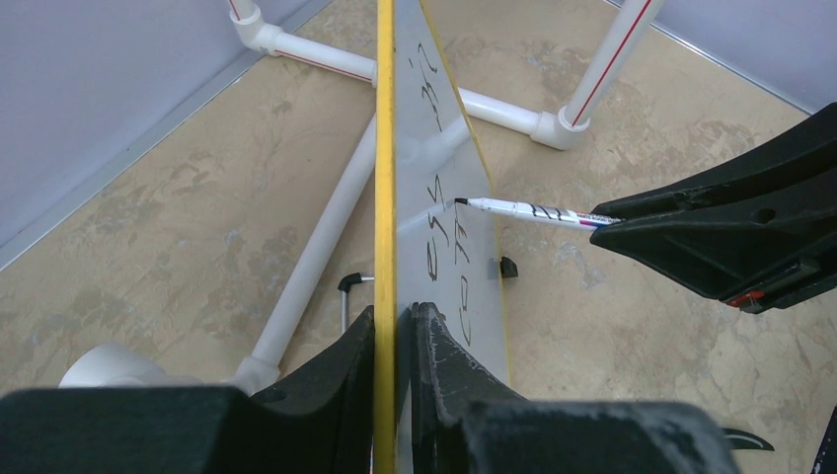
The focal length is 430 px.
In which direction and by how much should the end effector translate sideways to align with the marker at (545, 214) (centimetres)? Right: 7.8 cm
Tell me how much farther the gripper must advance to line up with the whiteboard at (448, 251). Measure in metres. 0.056 m
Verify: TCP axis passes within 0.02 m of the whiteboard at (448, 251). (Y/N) N
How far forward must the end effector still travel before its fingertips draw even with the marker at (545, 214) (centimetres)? 9.5 cm
